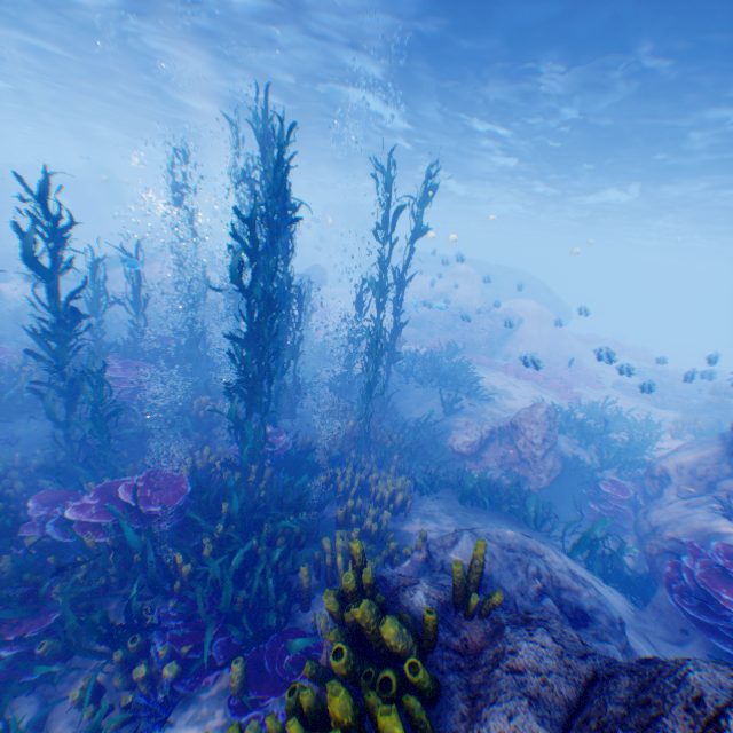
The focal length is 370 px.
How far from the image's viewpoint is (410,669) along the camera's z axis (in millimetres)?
2623

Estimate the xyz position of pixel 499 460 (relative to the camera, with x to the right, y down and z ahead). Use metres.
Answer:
(4.21, 2.98, 11.56)

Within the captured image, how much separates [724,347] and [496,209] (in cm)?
4522

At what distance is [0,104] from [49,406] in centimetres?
4037

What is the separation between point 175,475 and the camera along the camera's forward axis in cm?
644

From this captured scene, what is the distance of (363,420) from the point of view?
10.1 m

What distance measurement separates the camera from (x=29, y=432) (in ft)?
29.3

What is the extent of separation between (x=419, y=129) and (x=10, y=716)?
25.2 m

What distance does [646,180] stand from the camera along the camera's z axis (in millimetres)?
23516

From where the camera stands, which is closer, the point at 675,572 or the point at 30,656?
the point at 30,656

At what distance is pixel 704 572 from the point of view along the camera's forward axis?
5441 millimetres

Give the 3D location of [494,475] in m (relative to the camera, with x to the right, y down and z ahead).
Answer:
(3.82, 3.28, 10.98)

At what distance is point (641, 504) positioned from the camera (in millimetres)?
11188

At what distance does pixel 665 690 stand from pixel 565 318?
40.8m

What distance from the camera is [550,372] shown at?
933 inches

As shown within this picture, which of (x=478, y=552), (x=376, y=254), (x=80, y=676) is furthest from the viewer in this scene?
(x=376, y=254)

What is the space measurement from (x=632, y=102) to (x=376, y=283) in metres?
13.2

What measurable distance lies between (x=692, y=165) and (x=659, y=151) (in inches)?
115

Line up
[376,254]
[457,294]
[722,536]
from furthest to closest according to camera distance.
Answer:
[376,254], [457,294], [722,536]

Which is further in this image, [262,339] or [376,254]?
[376,254]

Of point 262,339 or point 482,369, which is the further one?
point 482,369

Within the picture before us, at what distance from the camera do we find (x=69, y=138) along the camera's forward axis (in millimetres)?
40562

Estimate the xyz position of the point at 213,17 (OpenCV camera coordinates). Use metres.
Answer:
(-5.41, -12.33, 12.96)
